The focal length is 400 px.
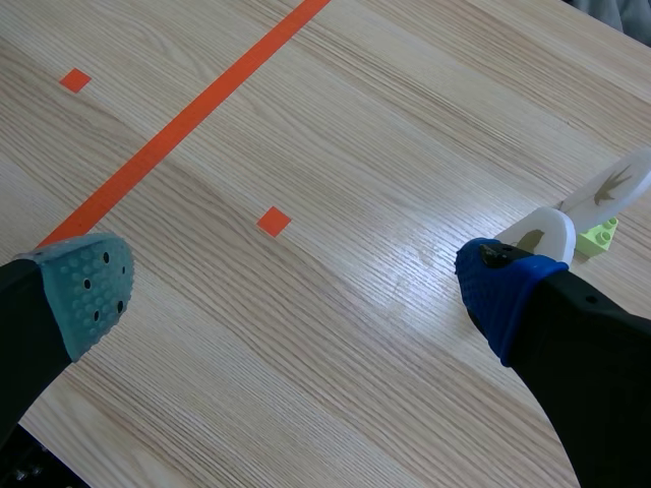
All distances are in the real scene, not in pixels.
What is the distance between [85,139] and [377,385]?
304 millimetres

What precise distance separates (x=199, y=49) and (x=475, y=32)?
27.7 cm

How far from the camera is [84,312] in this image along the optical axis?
92 millimetres

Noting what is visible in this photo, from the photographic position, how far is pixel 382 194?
33.5 centimetres

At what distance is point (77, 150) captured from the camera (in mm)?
321

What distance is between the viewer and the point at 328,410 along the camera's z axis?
10.81 inches

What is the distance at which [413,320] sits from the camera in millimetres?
302

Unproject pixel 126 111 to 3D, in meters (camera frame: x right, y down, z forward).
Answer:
(-0.176, -0.112, 0.337)

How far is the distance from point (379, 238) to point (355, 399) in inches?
4.84

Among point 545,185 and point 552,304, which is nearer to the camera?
point 552,304

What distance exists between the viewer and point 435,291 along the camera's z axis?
0.311 meters

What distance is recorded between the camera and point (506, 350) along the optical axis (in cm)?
9.3

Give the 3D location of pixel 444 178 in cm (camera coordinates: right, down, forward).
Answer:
(9.7, -5.5, 34.6)

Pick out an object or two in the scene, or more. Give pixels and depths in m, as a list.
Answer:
- lime-green block (601, 237): 0.309 m

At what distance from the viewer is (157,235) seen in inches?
11.97

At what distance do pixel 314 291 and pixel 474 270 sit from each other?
0.681 feet

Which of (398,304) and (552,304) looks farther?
(398,304)

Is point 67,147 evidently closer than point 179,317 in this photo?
No
